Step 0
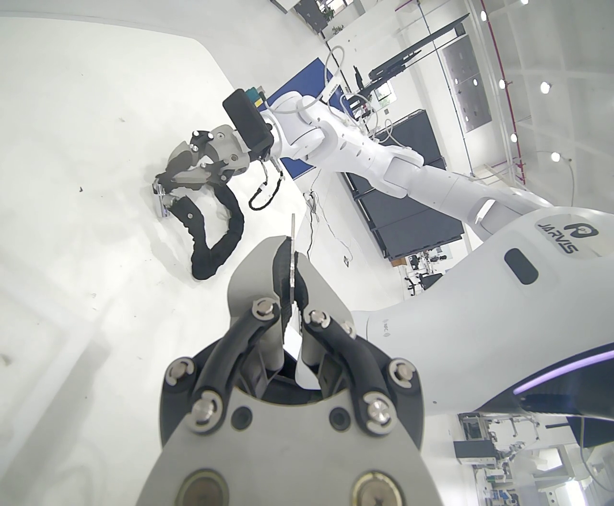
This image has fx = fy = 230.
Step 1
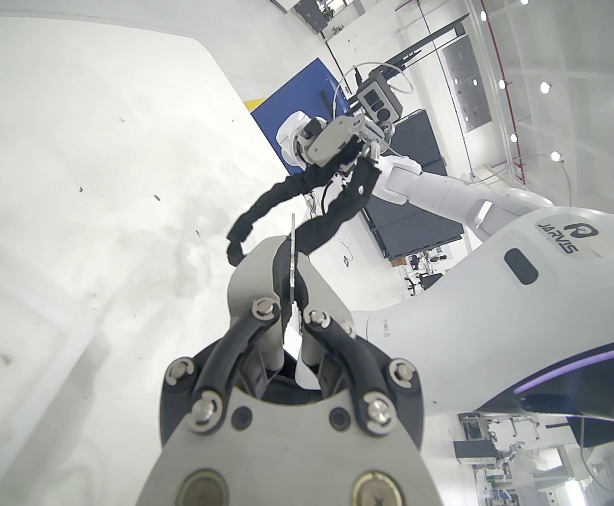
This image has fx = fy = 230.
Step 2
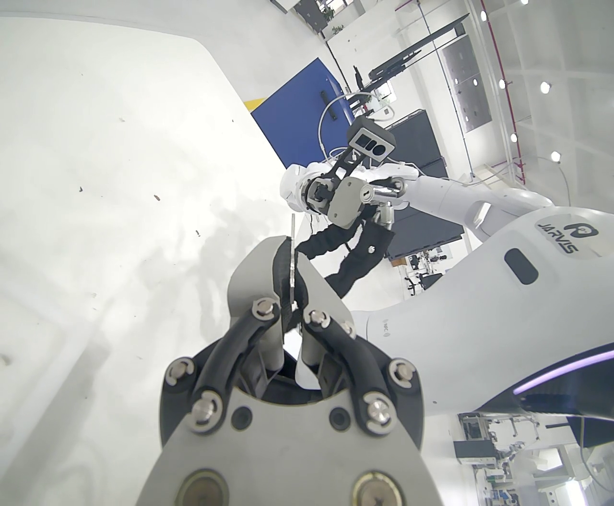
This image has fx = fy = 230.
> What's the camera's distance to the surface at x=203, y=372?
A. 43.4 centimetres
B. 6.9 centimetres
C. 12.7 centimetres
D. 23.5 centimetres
B. 6.9 centimetres
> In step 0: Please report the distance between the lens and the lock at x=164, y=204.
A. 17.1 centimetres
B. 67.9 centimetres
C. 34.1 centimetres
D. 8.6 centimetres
C. 34.1 centimetres
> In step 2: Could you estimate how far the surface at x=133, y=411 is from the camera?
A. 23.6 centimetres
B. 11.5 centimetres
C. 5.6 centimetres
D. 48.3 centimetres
A. 23.6 centimetres
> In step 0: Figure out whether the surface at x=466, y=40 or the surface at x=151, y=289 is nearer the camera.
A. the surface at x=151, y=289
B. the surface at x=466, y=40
A. the surface at x=151, y=289
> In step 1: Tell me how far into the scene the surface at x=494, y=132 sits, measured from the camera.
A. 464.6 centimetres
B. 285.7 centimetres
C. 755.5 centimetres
A. 464.6 centimetres
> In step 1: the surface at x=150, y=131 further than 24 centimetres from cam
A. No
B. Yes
B. Yes
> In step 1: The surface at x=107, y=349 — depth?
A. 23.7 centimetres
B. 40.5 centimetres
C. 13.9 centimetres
A. 23.7 centimetres
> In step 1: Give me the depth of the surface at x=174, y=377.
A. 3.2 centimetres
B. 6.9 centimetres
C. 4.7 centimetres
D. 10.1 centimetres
B. 6.9 centimetres
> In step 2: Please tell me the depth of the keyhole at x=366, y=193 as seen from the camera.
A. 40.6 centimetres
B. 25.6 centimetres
B. 25.6 centimetres
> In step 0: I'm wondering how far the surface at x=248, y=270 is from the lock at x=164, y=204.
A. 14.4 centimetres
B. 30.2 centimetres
B. 30.2 centimetres
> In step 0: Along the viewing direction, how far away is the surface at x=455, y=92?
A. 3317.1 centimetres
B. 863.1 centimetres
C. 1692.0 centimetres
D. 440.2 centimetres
D. 440.2 centimetres
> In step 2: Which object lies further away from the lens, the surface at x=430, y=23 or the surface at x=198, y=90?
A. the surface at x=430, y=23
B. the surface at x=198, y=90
A. the surface at x=430, y=23
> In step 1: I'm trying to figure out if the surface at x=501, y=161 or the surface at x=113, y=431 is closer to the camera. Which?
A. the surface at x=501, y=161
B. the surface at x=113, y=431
B. the surface at x=113, y=431
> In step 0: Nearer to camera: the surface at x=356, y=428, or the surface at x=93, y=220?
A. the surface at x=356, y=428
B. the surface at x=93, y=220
A. the surface at x=356, y=428
